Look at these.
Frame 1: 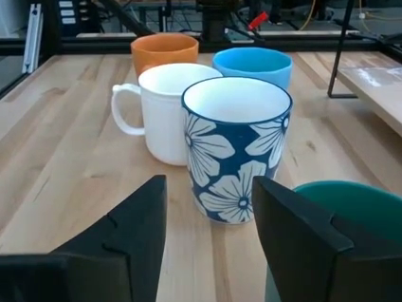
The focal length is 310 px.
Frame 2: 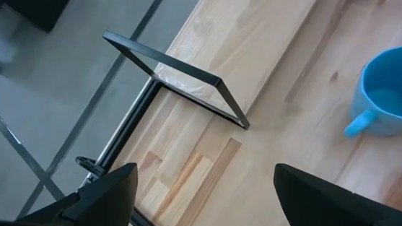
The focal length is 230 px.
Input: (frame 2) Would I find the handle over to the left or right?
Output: right
